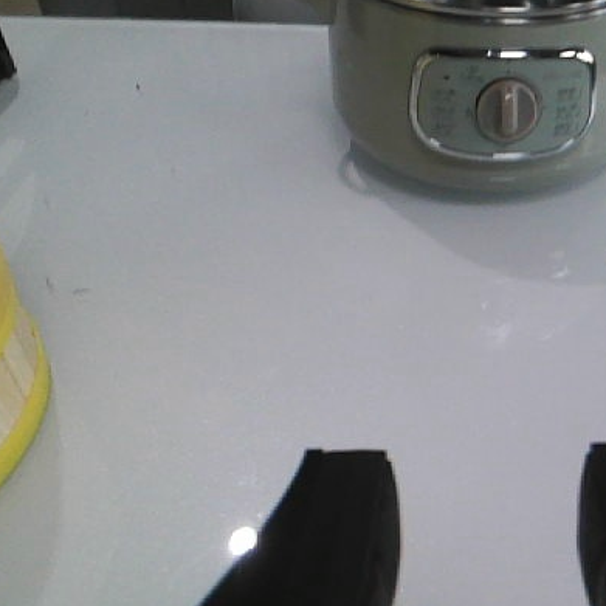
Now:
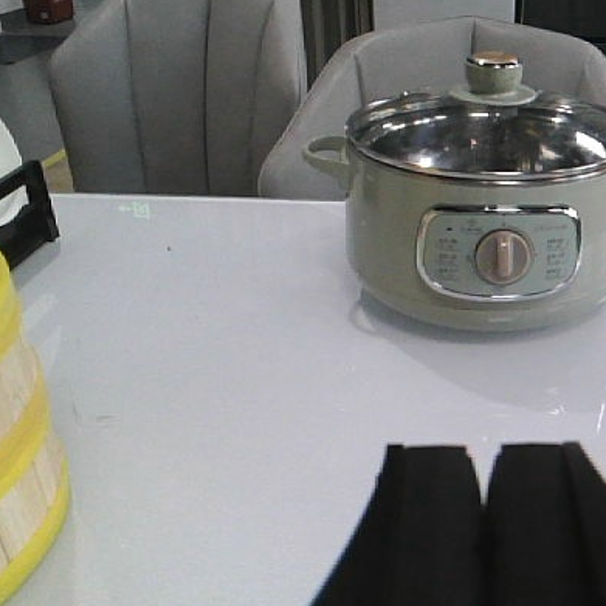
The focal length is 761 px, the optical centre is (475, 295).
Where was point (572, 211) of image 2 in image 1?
[587, 54]
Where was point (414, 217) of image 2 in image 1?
[406, 62]
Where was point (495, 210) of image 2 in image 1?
[498, 54]
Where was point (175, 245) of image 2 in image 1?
[144, 83]
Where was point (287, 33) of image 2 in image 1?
out of view
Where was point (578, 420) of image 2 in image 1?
[586, 292]
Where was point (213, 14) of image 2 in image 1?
out of view
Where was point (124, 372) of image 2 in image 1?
[98, 237]
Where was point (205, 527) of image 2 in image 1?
[194, 413]
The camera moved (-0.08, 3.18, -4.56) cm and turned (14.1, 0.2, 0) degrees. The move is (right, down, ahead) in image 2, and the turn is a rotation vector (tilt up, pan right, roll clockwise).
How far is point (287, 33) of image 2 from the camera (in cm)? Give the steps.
In image 1: out of view, so can't triangulate
Depth by eye ~ 130.4 cm
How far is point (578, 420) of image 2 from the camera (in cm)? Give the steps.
In image 1: (586, 292)
Lens distortion: small
Without the rotation = (586, 292) rotated by (-14.1, -0.2, 0) degrees = (587, 483)
Disparity in y = 483 - 420 = 63 px
Pixels from centre = 483 - 295 = 188 px
Depth = (focal length * move down - pixels from centre * move ahead) / disparity = (761 * 3.18 - 188 * (-4.56)) / 63 = (2419.98 - (-857.28)) / 63 = 3277.26 / 63 = 52.0 cm
